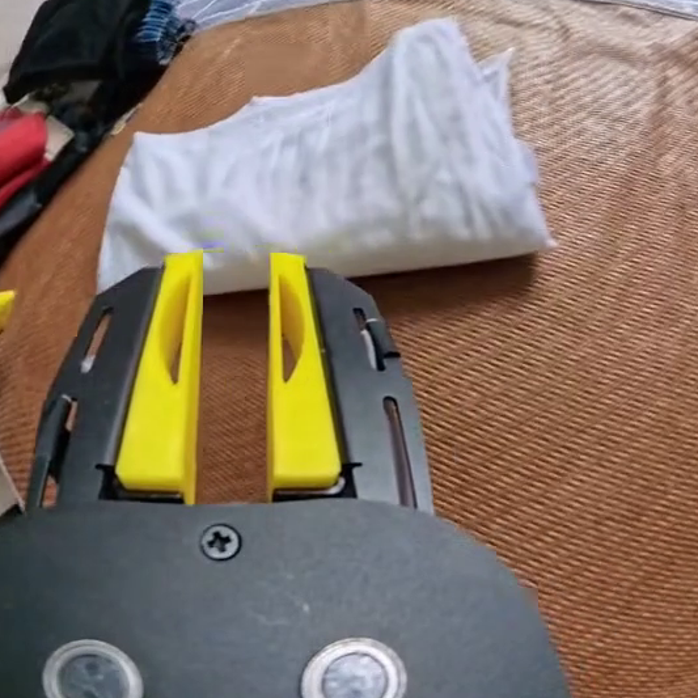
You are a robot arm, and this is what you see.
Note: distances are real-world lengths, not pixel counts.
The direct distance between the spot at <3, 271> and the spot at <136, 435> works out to 0.676 m.
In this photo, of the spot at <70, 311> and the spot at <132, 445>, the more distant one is the spot at <70, 311>.
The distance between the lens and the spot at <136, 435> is 0.065 m.
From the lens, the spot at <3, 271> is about 0.439 m away.
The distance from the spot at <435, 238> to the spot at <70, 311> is 0.405 m.
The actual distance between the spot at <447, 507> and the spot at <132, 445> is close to 0.205 m.
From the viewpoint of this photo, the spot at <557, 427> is 0.218 m away.
